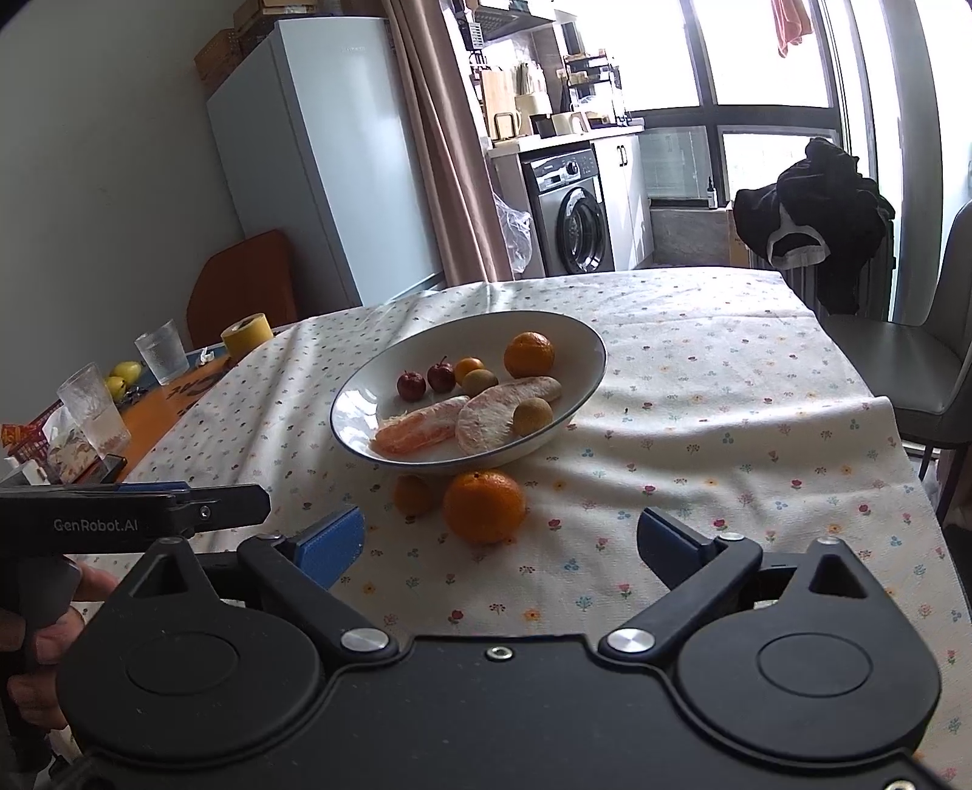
If someone slid the white bowl at column 369, row 398 over to the washing machine at column 565, row 193, would it travel up or down in the frame? Answer in JSON.
=> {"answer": "up"}
Is the 100 mm opening of the gripper wide enough for the large orange at column 484, row 505? Answer in JSON.
=> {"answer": true}
Which side of the image would the white bowl at column 369, row 398 move toward on its way to the washing machine at column 565, row 193, the left or the right? Answer in JSON.
=> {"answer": "right"}
Pretend the robot grabs the yellow tape roll at column 248, row 333 and brings it to the smaller orange at column 467, row 363. Does the gripper carry it left or right in the frame? Answer in JSON.
=> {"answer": "right"}
Up or down: where is the smaller orange at column 467, row 363 in the image relative to the washing machine at column 565, row 193? Answer in JSON.
=> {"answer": "down"}
